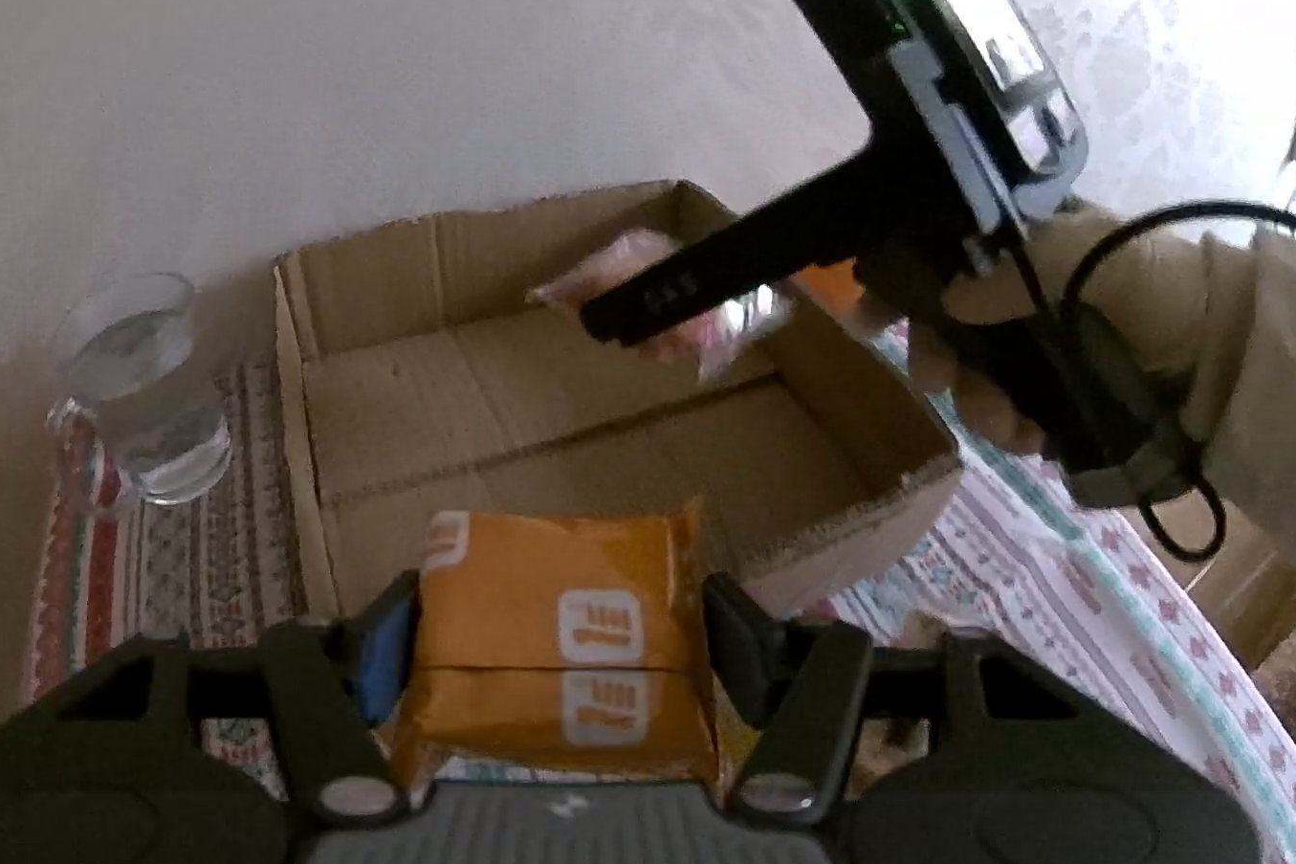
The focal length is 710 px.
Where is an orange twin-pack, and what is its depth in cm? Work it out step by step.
Location: (562, 649)
Endpoints: (414, 654), (706, 645)
Span in the image = √((706 − 414)² + (654 − 645)²) = 292 px
Real span ≈ 5.4 cm
Depth = focal length × real span ÷ span in the image = 710 × 5.4 ÷ 292 = 13.1 cm
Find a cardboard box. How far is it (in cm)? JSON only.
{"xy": [429, 389], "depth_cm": 37.9}
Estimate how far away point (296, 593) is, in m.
0.292
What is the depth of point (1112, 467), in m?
0.146
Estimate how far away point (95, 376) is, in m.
0.272
